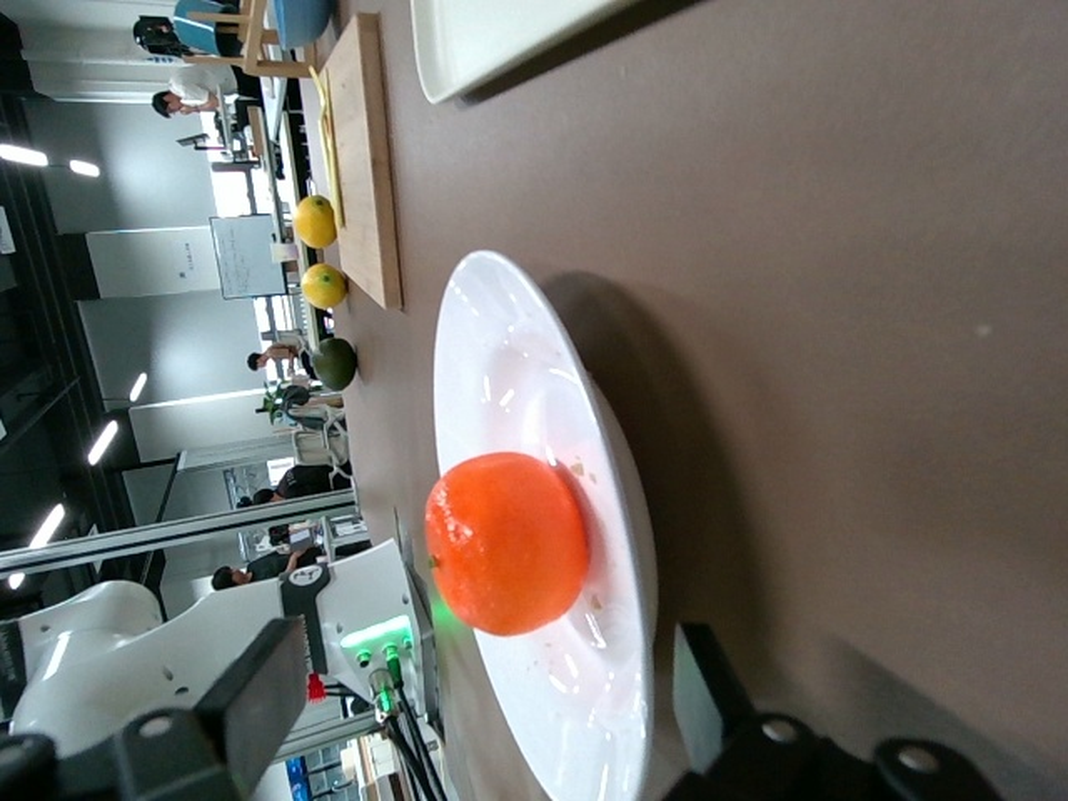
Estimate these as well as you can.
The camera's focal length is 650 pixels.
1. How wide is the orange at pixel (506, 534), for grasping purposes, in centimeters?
6.0
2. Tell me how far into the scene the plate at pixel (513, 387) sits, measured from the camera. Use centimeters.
29.0
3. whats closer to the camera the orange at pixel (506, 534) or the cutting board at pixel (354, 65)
orange
